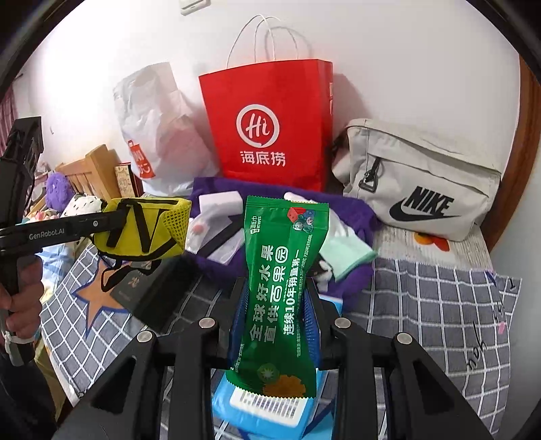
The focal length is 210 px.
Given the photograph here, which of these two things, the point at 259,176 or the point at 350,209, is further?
the point at 259,176

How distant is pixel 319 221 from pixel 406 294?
22.4cm

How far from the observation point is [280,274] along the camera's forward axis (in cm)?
11.1

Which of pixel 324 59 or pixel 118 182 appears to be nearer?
pixel 324 59

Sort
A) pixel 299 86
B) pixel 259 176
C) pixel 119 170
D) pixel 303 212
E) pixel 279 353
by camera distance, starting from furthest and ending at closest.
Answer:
pixel 119 170, pixel 259 176, pixel 299 86, pixel 303 212, pixel 279 353

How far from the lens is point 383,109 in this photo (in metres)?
0.335

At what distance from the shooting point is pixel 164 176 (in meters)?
0.412

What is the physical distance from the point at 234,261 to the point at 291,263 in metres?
0.218

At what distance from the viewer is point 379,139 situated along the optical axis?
0.287m

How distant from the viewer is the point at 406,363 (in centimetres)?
4.8

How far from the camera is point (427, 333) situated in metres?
0.199

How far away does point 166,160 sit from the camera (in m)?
0.380

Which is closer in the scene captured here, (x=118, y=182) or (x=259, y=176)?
(x=259, y=176)

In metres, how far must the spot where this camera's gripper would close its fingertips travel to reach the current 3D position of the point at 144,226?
0.144

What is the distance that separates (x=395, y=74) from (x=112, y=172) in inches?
43.88

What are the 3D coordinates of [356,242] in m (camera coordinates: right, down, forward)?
(0.115, 0.018, 0.278)

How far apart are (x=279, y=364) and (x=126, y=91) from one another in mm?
487

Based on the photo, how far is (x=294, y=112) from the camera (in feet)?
0.988

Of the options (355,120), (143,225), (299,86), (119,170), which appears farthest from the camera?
(119,170)

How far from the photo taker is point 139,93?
27.6cm

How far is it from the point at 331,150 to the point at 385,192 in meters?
0.145

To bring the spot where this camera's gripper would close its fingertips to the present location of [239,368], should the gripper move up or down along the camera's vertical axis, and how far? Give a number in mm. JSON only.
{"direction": "down", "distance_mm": 35}

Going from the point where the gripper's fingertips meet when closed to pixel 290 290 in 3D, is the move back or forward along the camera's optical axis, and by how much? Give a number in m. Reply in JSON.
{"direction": "back", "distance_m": 0.022}

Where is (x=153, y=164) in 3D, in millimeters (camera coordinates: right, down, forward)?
(-265, -143, 381)

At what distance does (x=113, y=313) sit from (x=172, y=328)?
0.133 meters

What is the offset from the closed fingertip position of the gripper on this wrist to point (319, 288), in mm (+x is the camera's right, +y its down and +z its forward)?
(59, 42, 139)

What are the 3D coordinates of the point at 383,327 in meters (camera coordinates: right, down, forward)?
(0.137, 0.123, 0.217)
